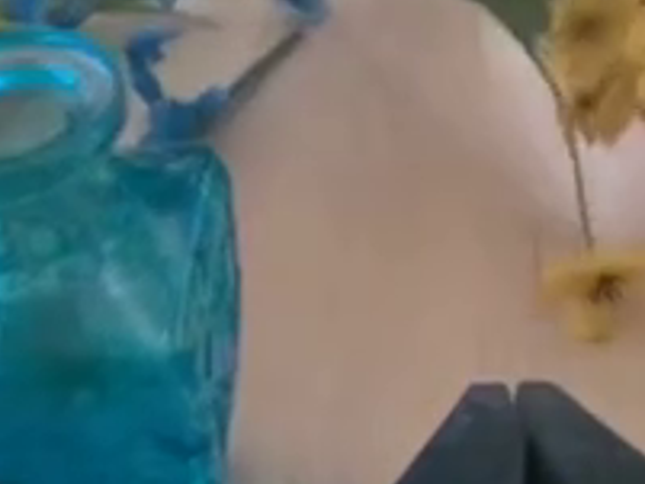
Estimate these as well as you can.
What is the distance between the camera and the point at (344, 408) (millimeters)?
289
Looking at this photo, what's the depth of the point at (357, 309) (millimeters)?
317
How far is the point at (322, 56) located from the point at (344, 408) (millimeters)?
180
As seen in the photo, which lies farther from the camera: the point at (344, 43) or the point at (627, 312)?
point at (344, 43)
